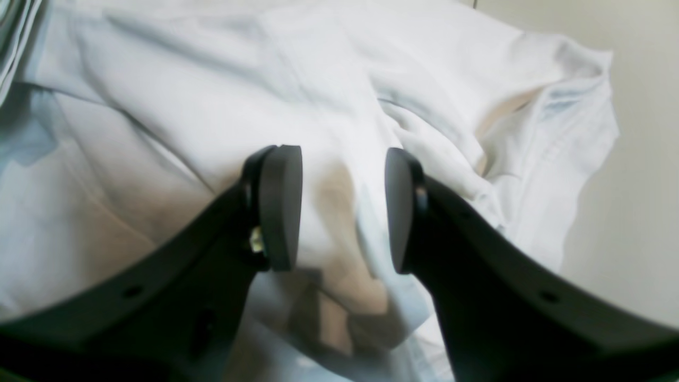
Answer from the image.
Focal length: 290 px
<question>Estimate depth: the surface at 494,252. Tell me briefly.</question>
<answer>Roughly 2.6 inches.</answer>
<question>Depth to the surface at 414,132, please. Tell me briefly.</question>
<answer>Close to 5.9 inches.</answer>
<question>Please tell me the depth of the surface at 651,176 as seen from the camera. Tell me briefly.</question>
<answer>7.1 inches or so.</answer>
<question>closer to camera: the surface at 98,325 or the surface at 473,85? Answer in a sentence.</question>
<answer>I'd say the surface at 98,325.</answer>
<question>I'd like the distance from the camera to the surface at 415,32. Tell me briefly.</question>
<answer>About 6.8 inches.</answer>
